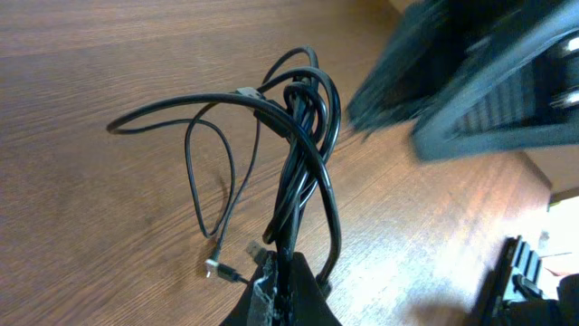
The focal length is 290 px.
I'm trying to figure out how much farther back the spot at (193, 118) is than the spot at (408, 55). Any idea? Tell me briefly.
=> I'd say 223 mm.
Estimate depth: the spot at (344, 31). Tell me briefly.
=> 653 mm.
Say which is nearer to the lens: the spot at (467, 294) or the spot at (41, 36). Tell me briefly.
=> Going with the spot at (41, 36).
